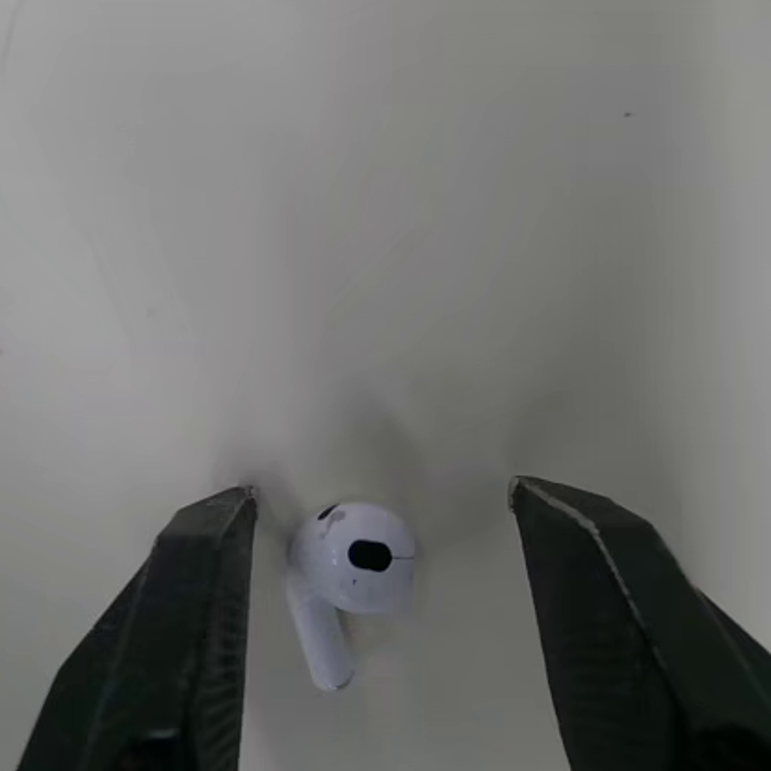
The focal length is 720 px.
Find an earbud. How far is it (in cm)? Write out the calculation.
Pixel: (352, 556)
Edges: (286, 590), (408, 603)
Span in the image = sqrt((408 - 286)^2 + (603 - 590)^2) = 123 px
Real span: about 1.8 cm
Distance from the camera = focal length * real span / span in the image = 720 * 1.8 / 123 = 10.5 cm
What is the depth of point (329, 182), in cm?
9.1
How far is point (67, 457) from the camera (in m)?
0.102
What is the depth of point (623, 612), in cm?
6.8
